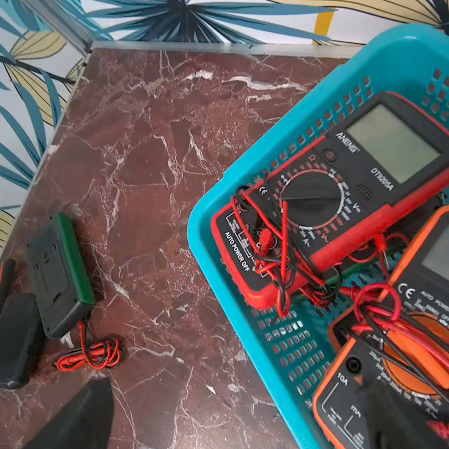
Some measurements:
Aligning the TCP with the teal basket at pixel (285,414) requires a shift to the right.
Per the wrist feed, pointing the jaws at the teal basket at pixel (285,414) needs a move down.
